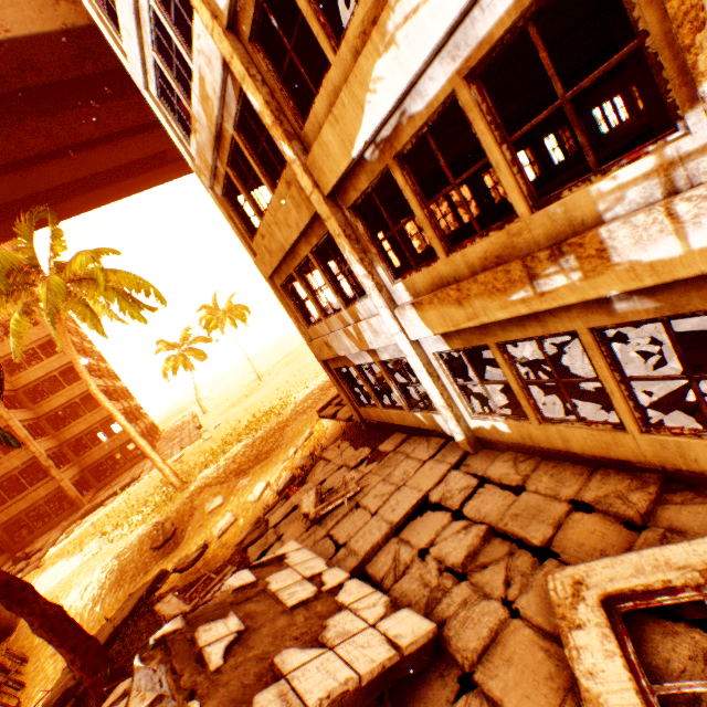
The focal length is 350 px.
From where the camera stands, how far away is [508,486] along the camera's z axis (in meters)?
5.80

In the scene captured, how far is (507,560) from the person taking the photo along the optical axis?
4.69m

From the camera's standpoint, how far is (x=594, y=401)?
6.06 metres

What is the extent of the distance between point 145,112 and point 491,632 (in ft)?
74.9

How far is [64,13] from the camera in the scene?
1185cm

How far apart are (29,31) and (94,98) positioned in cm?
378

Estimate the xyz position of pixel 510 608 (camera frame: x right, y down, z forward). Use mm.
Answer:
(1821, 2946, 4090)

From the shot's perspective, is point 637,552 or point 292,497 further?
point 292,497

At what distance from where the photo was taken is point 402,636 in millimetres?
3938

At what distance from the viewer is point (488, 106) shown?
364cm

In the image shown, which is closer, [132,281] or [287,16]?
[287,16]

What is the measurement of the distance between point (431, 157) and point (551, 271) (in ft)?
24.3

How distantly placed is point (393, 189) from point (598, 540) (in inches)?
395

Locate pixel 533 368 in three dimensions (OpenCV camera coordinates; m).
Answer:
(4.21, 0.35, 8.28)

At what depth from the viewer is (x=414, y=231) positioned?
5153 cm

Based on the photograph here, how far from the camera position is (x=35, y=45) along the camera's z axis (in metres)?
11.8

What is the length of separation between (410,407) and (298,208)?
5.22 m

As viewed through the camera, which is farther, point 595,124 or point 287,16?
point 595,124

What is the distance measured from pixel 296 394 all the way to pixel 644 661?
21746 mm

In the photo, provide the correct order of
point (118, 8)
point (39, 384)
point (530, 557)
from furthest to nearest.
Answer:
point (39, 384), point (118, 8), point (530, 557)

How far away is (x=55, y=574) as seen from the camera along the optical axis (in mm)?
17562

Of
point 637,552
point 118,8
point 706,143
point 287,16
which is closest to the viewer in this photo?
point 706,143

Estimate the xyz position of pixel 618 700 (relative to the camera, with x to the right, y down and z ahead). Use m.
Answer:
(2.06, 2.70, 2.75)
